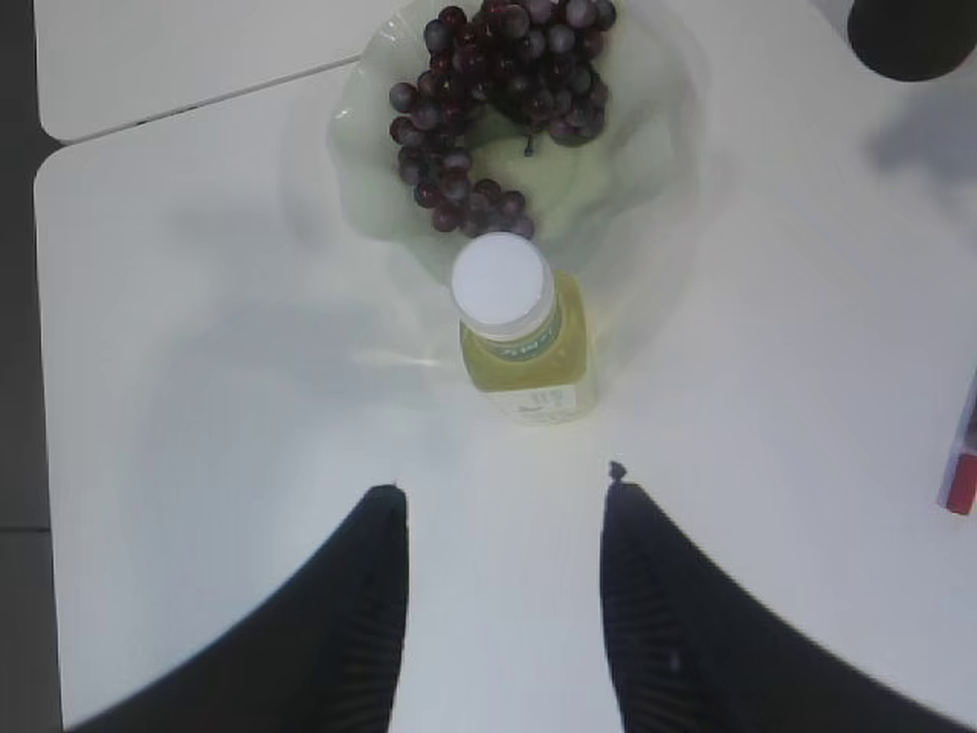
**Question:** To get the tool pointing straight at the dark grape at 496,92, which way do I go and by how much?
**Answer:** left: 0.000 m, up: 0.049 m

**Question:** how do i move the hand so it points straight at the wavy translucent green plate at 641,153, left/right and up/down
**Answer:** right: 0.090 m, up: 0.014 m

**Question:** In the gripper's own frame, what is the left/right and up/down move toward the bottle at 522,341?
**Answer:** right: 0.010 m, down: 0.038 m

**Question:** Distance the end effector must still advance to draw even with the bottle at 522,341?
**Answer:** about 0.188 m

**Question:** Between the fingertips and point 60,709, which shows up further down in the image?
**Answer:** point 60,709

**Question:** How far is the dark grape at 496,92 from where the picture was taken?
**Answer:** about 0.475 m

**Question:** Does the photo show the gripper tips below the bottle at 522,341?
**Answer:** yes

